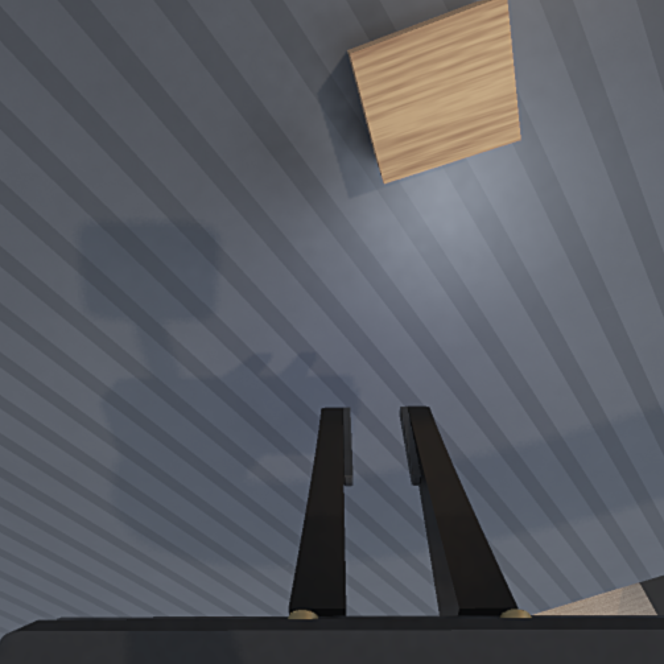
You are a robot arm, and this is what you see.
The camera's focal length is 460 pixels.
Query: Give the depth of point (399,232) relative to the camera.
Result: 21.7 centimetres.
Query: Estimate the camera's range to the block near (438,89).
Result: 15.4 centimetres.
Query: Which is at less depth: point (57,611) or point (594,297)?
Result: Point (594,297).
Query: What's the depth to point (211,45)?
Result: 17.5 centimetres.
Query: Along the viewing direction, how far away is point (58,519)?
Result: 34.3 centimetres.
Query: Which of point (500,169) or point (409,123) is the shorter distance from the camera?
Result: Point (409,123).
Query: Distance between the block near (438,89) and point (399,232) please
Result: 7.3 centimetres.
